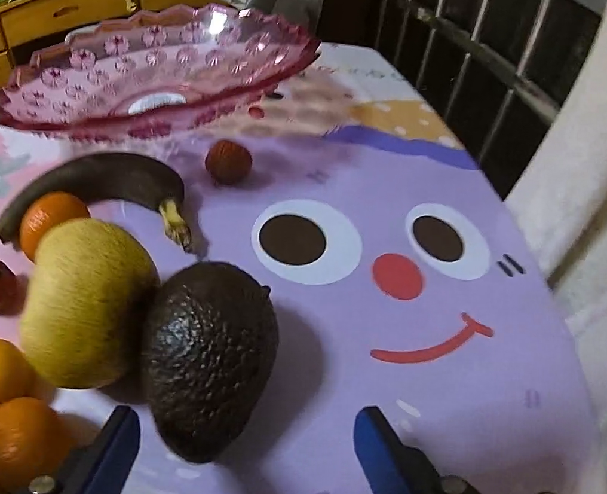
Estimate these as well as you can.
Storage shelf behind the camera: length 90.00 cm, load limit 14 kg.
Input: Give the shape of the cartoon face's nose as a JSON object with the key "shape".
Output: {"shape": "round"}
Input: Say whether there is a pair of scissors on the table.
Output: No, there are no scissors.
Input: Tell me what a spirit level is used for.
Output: A spirit level is used to check whether a surface is perfectly horizontal or vertical.
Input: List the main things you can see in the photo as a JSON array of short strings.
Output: ["pink scalloped bowl", "blackened banana", "yellow round fruit", "dark avocado", "orange fruits", "small red fruit", "purple table with a cartoon face", "gripper fingers"]
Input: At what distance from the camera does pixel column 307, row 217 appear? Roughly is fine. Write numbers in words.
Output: twenty-three centimetres
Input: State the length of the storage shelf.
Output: The storage shelf is 90.00 cm long.
